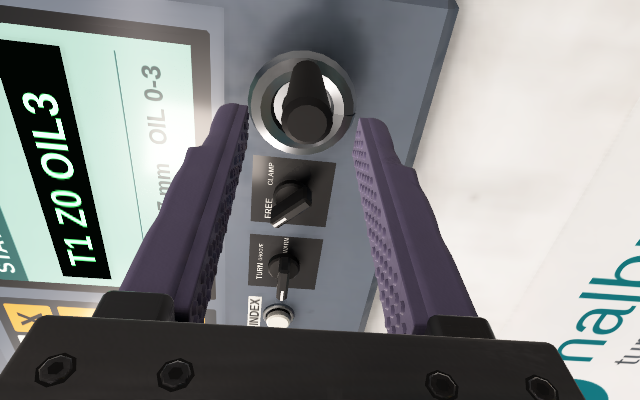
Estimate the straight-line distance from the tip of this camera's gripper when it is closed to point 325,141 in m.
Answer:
0.08

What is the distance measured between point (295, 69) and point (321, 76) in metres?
0.01

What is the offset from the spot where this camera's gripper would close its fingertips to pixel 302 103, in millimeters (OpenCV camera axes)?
(0, -11, 2)

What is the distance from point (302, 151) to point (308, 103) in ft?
0.28

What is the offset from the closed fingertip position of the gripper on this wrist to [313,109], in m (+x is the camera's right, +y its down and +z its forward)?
(0.004, -0.009, 0.002)

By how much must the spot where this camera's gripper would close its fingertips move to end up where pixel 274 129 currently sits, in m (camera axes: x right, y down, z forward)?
(-0.020, -0.014, 0.078)

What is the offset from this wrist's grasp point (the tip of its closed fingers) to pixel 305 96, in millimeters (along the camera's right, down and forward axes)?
(1, -14, 2)

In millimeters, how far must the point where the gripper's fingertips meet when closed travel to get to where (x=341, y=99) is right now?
76

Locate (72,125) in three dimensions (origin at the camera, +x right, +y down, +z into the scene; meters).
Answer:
(-0.165, -0.050, 0.276)

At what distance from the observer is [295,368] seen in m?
0.06

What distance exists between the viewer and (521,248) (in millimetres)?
384

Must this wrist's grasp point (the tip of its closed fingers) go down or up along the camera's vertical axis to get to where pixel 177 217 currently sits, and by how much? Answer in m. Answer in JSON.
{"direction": "down", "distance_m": 0.032}

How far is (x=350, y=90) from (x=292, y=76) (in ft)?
0.14

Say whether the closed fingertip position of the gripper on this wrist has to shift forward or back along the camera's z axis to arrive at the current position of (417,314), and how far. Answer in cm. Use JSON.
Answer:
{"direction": "back", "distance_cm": 8.3}

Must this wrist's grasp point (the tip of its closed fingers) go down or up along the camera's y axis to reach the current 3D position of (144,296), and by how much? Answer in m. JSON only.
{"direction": "down", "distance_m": 0.045}

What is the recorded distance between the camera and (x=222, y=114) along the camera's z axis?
5.82 inches

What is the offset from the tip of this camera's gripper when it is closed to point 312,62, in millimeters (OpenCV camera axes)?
(3, -44, 51)

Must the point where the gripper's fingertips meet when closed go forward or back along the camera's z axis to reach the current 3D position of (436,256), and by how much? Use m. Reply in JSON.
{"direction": "back", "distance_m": 0.068}

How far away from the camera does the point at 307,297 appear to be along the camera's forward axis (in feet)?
1.25

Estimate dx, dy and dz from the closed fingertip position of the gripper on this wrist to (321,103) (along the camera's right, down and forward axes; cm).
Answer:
(0.8, -1.2, 0.3)
